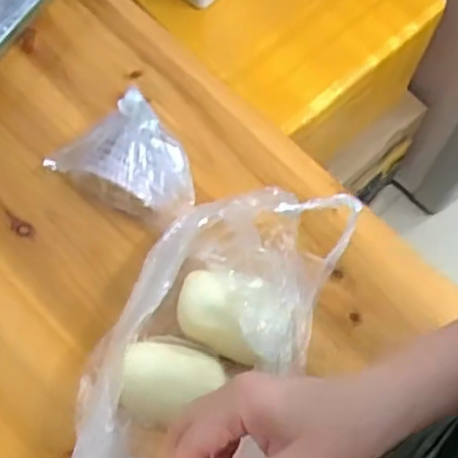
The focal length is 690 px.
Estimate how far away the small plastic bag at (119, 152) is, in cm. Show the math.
Edges: (102, 118), (182, 212)
Actual size ≈ 11.1 cm
Size in the image = √((182 − 102)² + (212 − 118)²) = 123 px
Distance from the camera = focal length × actual size / size in the image = 690 × 11.1 / 123 = 62.3 cm
